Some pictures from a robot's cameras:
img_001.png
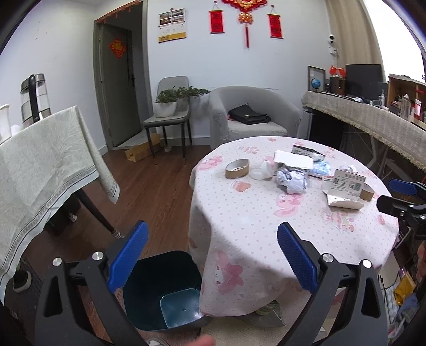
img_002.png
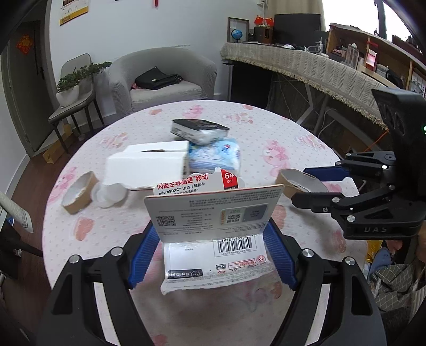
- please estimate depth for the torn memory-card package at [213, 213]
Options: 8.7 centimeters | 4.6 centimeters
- 8.7 centimeters
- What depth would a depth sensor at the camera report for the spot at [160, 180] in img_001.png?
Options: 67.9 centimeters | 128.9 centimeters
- 128.9 centimeters
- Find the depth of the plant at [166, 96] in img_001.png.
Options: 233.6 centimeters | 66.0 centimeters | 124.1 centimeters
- 124.1 centimeters
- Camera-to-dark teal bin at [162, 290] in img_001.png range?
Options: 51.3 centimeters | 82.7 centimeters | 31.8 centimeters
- 51.3 centimeters
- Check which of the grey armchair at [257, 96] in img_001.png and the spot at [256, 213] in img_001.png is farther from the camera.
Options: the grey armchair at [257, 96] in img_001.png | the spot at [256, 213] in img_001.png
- the grey armchair at [257, 96] in img_001.png
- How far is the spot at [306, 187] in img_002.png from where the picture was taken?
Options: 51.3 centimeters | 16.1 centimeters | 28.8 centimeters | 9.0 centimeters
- 16.1 centimeters
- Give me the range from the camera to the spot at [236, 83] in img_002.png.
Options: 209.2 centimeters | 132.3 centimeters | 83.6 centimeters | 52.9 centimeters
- 132.3 centimeters
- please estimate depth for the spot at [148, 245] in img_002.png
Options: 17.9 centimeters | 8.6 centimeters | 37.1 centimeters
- 8.6 centimeters
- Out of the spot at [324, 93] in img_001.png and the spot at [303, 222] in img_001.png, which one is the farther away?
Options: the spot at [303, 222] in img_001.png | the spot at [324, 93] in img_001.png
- the spot at [324, 93] in img_001.png
